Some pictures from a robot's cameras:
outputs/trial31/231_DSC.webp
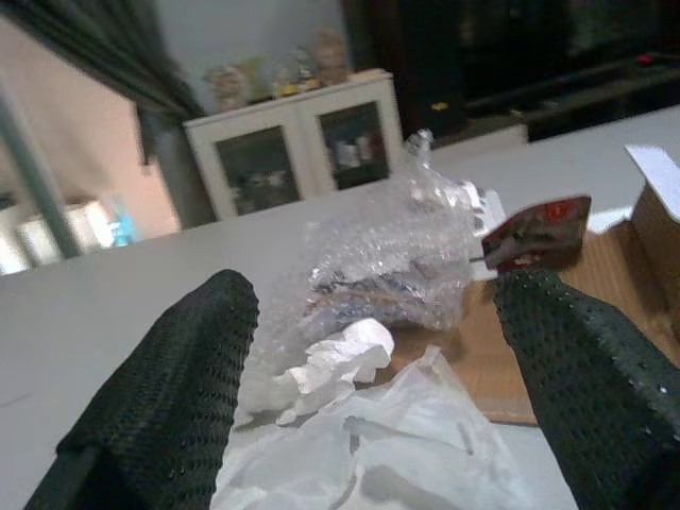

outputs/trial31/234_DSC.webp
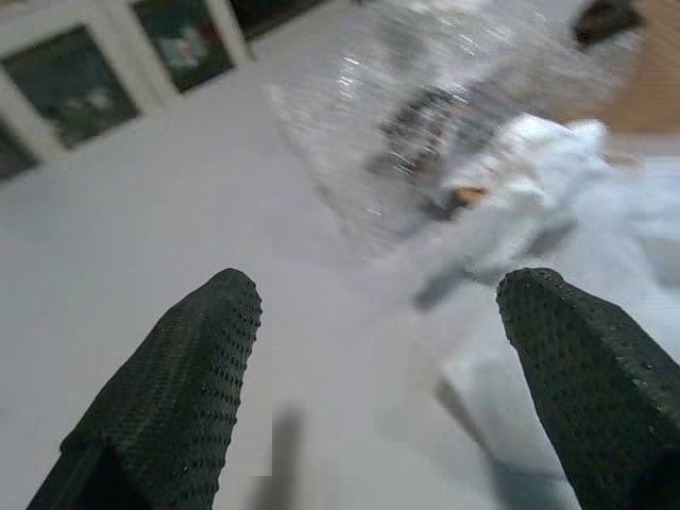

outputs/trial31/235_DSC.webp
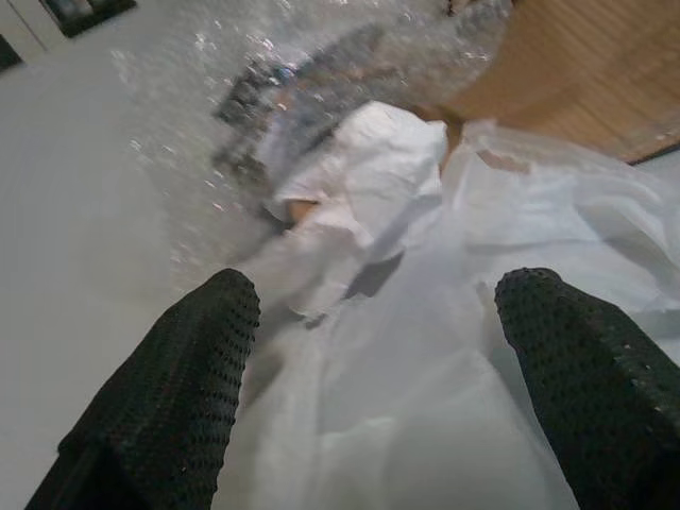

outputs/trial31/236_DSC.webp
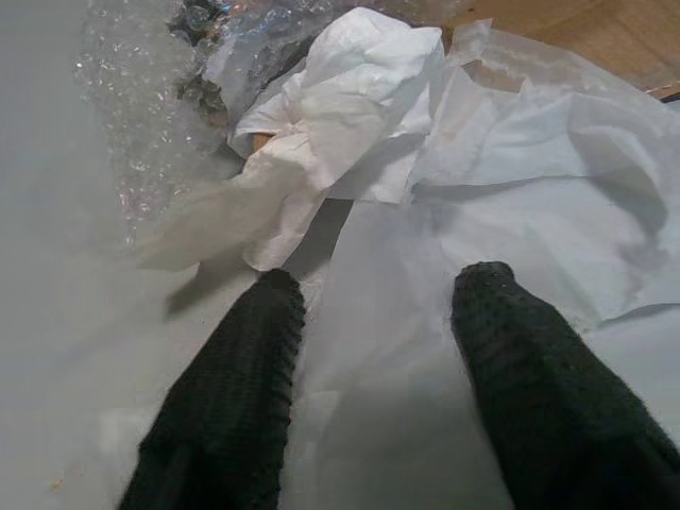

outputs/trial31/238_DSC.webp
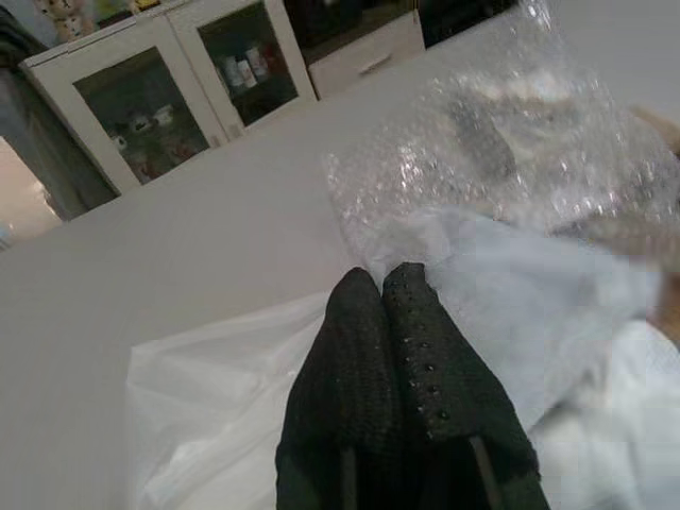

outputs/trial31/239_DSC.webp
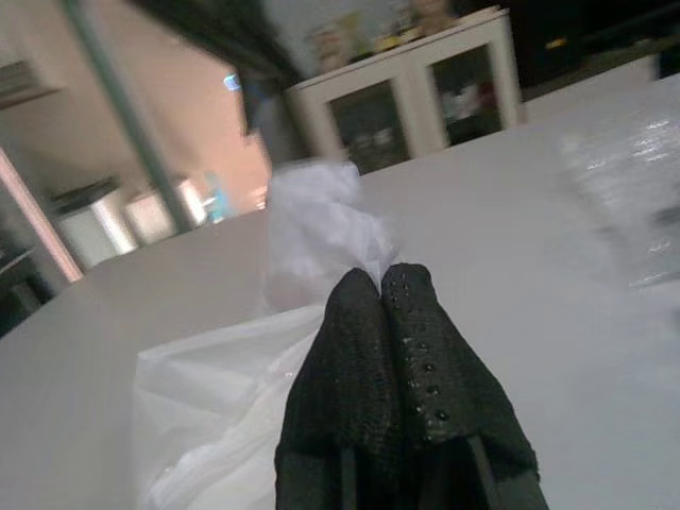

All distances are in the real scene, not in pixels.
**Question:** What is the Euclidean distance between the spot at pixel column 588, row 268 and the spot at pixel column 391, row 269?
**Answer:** The distance is about 25.0 centimeters.

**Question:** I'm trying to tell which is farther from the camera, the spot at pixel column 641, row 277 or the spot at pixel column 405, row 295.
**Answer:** The farther one is the spot at pixel column 641, row 277.

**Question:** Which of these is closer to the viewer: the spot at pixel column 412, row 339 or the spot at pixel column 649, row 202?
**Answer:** The spot at pixel column 412, row 339 is nearer.

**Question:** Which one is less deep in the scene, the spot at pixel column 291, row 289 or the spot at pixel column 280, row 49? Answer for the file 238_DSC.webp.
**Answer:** The spot at pixel column 291, row 289, it seems.

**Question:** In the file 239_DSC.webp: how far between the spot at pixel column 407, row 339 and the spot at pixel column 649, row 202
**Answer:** Estimated: 30.3 centimeters.

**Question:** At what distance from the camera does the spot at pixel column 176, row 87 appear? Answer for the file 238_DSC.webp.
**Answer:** 109.6 centimeters.

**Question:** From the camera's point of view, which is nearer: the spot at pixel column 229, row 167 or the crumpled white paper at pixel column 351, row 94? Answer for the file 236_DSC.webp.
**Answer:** Going with the crumpled white paper at pixel column 351, row 94.

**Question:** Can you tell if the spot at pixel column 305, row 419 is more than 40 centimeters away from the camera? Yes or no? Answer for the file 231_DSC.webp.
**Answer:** No

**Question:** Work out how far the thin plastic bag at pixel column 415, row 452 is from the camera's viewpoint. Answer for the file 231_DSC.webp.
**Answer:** 19.8 centimeters or so.

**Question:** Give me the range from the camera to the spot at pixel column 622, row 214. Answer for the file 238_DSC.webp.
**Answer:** It's about 18.4 centimeters away.

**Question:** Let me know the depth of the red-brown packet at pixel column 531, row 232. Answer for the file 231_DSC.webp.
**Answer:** It's 28.7 centimeters away.

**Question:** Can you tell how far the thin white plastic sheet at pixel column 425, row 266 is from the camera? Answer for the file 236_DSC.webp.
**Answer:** It's 11.1 centimeters away.

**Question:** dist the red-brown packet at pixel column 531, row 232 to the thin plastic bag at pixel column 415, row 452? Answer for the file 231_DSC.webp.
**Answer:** 16.6 centimeters

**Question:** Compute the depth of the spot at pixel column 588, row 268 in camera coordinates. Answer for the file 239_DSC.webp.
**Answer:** Depth: 29.0 centimeters.

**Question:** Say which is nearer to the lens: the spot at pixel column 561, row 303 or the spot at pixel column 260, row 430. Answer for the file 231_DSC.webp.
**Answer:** The spot at pixel column 561, row 303, by the look of it.

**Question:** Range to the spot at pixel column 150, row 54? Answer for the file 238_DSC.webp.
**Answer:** Its depth is about 103.2 centimeters.

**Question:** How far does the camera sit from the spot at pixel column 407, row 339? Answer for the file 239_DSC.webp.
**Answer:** It's about 6.8 centimeters away.

